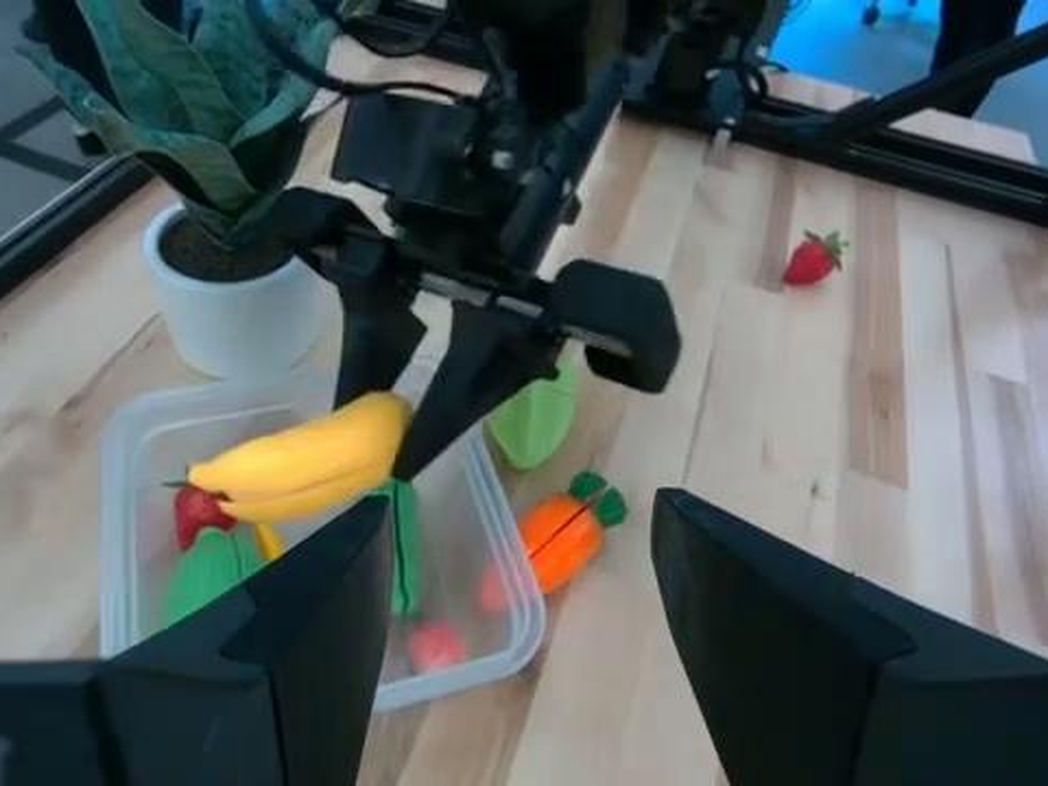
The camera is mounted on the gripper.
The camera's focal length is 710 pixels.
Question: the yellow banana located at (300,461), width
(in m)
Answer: 0.031 m

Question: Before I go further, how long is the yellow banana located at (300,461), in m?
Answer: 0.070 m

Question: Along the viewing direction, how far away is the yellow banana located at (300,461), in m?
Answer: 0.250 m

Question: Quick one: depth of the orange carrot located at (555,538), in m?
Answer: 0.346 m

